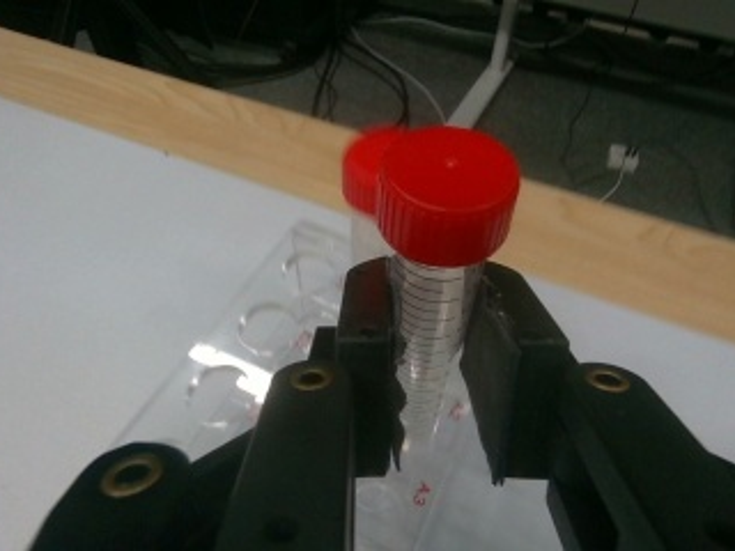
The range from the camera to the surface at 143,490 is 6 centimeters.
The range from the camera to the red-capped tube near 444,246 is 7 centimeters.
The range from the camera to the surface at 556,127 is 138 centimeters.
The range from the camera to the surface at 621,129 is 137 centimeters.
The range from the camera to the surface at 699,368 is 22 centimeters.
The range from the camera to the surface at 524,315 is 8 centimeters.
